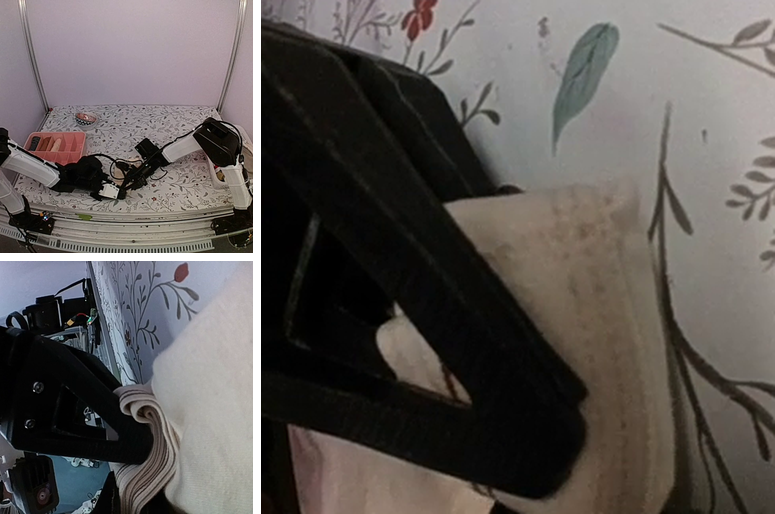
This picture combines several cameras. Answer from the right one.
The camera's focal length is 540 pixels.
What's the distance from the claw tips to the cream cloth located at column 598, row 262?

The fingertips are 5.1 centimeters from the cream cloth located at column 598, row 262.

